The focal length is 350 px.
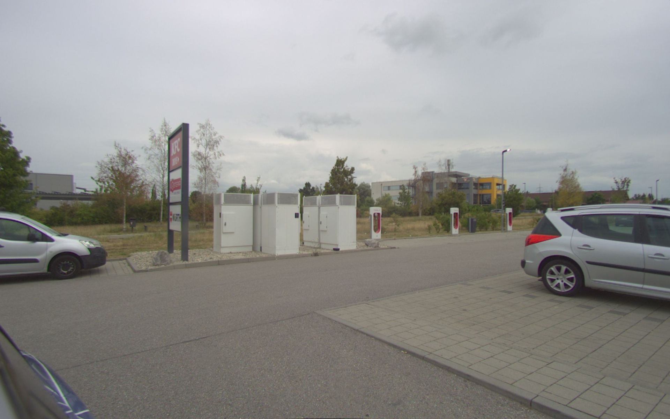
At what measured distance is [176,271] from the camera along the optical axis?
10415 millimetres

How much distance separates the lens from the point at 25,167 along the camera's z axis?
15.6m

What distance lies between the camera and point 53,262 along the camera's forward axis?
883 cm

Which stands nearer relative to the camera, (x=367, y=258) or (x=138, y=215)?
(x=367, y=258)

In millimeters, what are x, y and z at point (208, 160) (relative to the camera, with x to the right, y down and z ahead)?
(-10740, -4168, 30871)

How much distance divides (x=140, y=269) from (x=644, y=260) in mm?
11517

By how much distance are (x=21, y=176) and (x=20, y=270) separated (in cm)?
1028

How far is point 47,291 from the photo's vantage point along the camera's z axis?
24.8 feet

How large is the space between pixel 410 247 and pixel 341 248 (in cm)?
463

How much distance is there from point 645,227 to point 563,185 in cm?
6360

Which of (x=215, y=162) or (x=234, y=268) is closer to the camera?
(x=234, y=268)

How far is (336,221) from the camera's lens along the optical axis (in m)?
14.2

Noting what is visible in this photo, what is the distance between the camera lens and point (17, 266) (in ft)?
27.4

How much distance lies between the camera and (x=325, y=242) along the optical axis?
1481cm

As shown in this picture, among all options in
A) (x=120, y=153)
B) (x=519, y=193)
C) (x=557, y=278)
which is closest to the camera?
(x=557, y=278)

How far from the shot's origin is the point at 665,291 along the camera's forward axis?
4.86 meters

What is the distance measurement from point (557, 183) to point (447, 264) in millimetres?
63747

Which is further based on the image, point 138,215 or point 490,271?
point 138,215

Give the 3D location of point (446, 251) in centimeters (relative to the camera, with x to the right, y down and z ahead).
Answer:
(494, 176, 1474)

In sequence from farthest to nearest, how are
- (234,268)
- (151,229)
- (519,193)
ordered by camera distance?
(519,193) > (151,229) > (234,268)

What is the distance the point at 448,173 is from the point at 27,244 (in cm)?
5453

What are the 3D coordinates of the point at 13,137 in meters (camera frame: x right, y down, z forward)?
(-13.85, -3.02, 15.25)

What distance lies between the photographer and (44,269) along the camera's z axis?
866 cm
